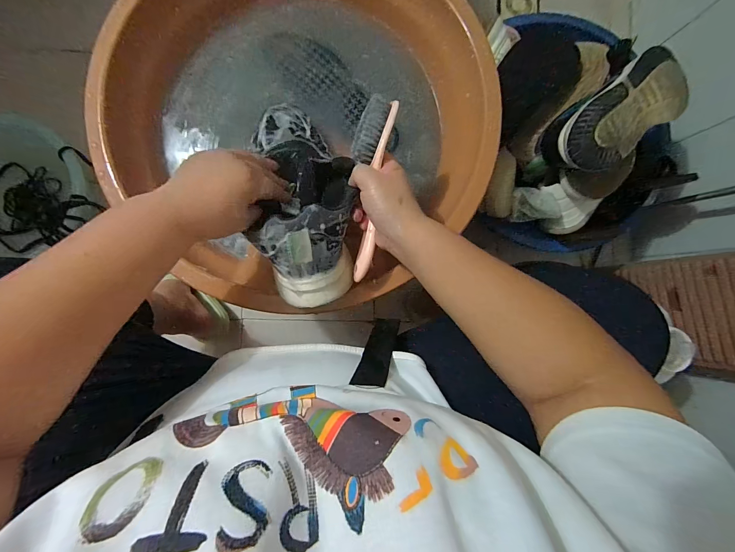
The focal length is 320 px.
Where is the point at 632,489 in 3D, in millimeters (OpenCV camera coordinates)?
(149, 120, 182)

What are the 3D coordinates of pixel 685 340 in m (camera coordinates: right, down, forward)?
(0.446, 0.090, 0.454)

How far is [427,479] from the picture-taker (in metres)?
0.173

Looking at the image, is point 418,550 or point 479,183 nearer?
point 418,550

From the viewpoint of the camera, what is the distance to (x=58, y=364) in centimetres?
22.5

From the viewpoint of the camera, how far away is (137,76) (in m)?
0.417

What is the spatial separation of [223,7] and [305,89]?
152 mm

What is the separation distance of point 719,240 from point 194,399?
932 mm

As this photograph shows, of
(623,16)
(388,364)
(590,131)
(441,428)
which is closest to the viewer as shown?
(441,428)

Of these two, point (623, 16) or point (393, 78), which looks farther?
point (623, 16)

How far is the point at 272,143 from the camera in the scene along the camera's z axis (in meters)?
0.414

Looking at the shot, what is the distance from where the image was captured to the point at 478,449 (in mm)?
200

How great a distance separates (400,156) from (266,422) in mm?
405

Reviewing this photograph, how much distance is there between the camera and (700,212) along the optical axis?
2.168ft

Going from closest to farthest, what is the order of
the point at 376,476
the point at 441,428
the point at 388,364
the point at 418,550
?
the point at 418,550
the point at 376,476
the point at 441,428
the point at 388,364

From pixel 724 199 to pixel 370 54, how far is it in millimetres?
714

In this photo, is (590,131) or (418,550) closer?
(418,550)

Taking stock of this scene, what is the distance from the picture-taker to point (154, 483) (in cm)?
16.3

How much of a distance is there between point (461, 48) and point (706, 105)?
26.22 inches

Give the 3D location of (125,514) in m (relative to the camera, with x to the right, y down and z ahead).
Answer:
(-0.112, 0.111, 0.151)

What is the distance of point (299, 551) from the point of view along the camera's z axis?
0.159 m

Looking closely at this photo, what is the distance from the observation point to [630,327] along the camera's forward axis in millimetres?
521

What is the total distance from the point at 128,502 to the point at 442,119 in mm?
516
